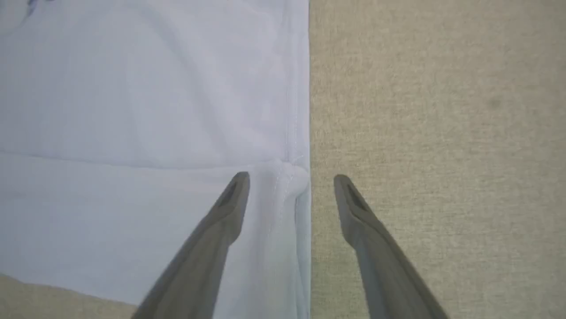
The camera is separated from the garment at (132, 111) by 0.17 meters.
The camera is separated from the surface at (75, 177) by 0.16 meters.
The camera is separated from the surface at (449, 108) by 0.15 meters.
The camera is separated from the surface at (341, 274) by 0.14 meters.
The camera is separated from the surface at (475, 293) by 0.13 meters.
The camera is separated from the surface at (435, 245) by 0.13 meters.
